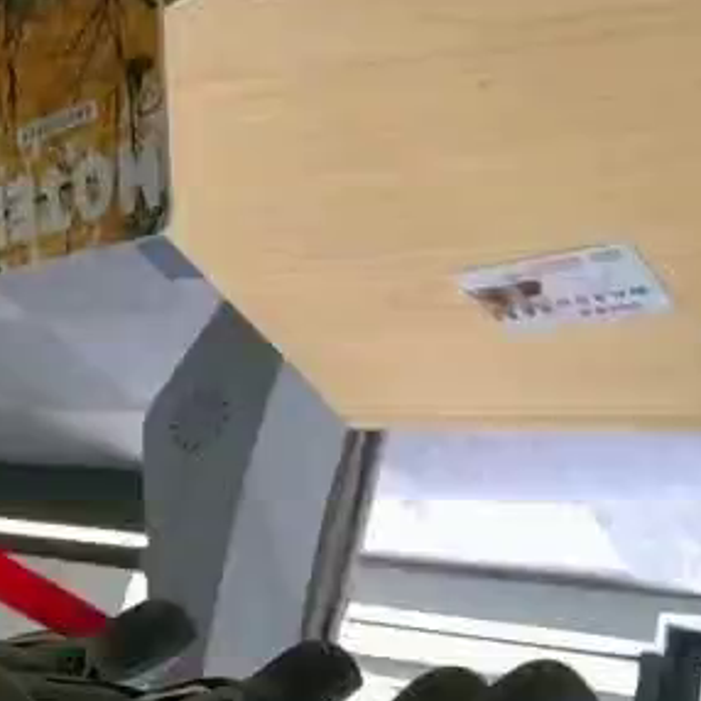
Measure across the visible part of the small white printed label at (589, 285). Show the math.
Actual span ≈ 8.3 cm
Edge pixels: (479, 303), (658, 275)
Apparent span = √((658 − 479)² + (303 − 275)²) = 181 px
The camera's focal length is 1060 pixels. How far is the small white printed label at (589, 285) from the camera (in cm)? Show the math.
Depth = focal length × actual span ÷ apparent span = 1060 × 8.3 ÷ 181 = 48.6 cm
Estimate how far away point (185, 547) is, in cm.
134.7
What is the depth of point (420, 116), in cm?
38.9
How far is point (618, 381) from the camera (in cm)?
53.1
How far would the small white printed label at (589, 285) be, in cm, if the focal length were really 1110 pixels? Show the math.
Depth = focal length × actual span ÷ apparent span = 1110 × 8.3 ÷ 181 = 50.9 cm
